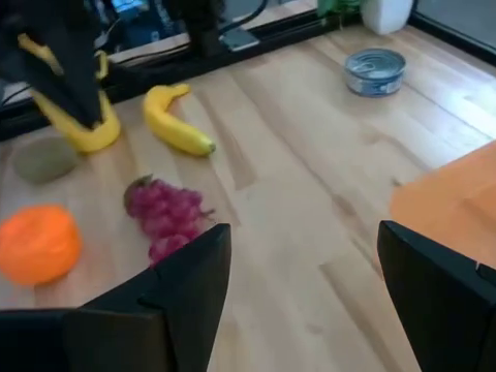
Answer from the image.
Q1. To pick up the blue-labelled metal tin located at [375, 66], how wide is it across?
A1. ~8.0 cm.

